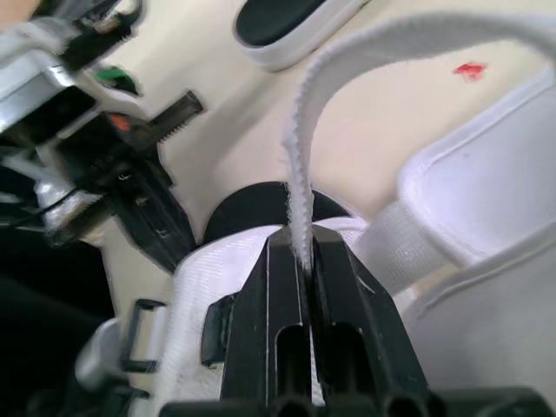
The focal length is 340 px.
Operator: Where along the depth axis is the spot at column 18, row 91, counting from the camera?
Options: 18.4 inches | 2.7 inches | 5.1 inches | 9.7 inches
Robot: 5.1 inches
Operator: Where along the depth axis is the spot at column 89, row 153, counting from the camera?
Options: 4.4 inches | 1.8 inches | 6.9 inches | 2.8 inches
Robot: 6.9 inches
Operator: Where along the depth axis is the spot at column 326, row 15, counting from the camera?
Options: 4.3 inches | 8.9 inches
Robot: 8.9 inches
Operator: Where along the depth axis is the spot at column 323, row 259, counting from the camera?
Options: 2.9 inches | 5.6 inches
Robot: 2.9 inches
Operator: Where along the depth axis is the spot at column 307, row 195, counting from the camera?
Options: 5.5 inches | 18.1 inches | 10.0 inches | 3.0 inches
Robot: 3.0 inches
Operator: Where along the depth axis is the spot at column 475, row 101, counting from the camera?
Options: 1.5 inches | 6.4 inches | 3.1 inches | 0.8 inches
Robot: 6.4 inches
